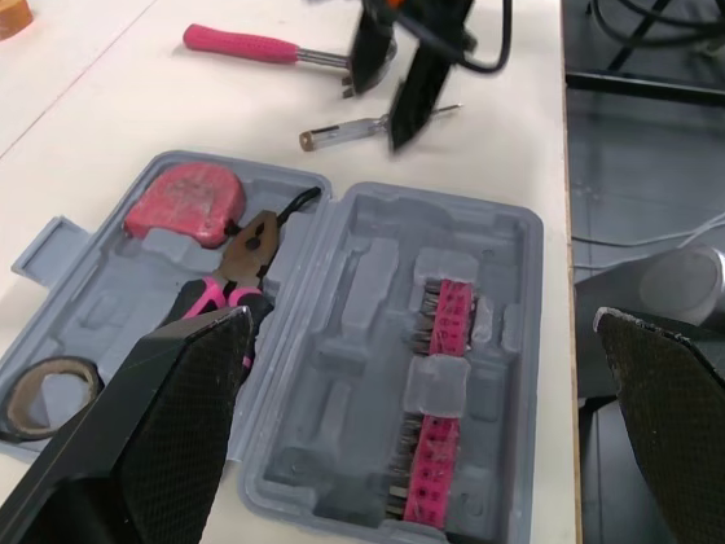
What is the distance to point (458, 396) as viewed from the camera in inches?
9.30

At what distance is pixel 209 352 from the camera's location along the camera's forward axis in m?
0.08

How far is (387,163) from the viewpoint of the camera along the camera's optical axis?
0.36 m

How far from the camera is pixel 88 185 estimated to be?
0.34m

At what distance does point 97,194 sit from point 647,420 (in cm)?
34.5

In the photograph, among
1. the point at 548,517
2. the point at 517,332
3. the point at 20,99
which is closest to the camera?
the point at 548,517

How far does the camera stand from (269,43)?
1.427ft

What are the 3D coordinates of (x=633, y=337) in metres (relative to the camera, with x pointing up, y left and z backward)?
(-0.012, -0.048, -0.089)

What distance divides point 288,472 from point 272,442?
0.01m

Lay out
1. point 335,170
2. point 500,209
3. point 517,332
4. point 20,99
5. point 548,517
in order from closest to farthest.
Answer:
1. point 548,517
2. point 517,332
3. point 500,209
4. point 335,170
5. point 20,99

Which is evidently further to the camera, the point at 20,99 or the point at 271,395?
the point at 20,99

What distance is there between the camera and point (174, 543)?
0.07 m

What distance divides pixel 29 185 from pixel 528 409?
1.115ft

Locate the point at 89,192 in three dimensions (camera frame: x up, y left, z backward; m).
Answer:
(0.052, 0.178, -0.339)

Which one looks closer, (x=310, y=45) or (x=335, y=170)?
(x=335, y=170)

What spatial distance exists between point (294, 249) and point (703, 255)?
1.001 ft

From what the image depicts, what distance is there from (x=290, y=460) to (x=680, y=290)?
32.3 centimetres

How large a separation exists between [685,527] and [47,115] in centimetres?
45.6

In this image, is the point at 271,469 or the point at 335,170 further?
the point at 335,170

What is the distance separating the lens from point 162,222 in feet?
0.98

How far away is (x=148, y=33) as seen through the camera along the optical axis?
470 mm

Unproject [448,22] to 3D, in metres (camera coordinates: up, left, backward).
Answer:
(0.137, -0.047, -0.281)

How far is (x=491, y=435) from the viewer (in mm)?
231
